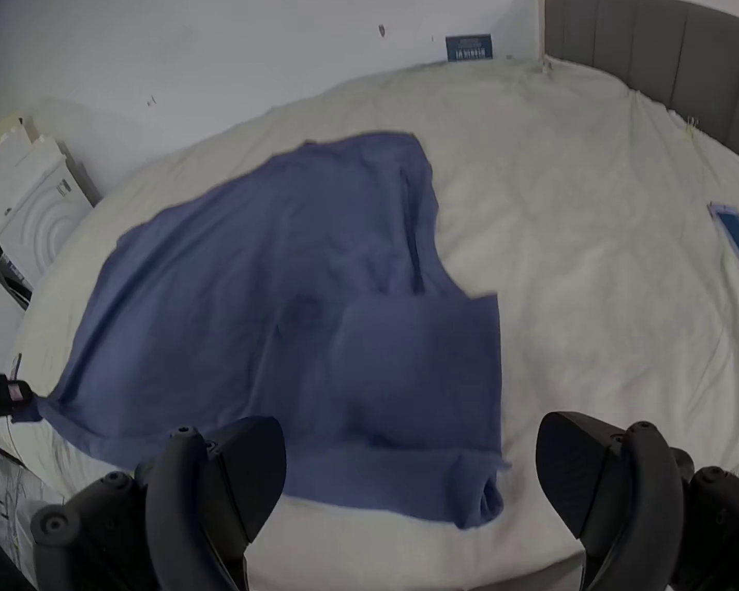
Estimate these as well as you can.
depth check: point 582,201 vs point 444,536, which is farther Point 582,201
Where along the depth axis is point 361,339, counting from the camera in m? 0.228 meters
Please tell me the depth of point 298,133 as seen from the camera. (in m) 0.571 meters
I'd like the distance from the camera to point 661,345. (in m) 0.150 meters
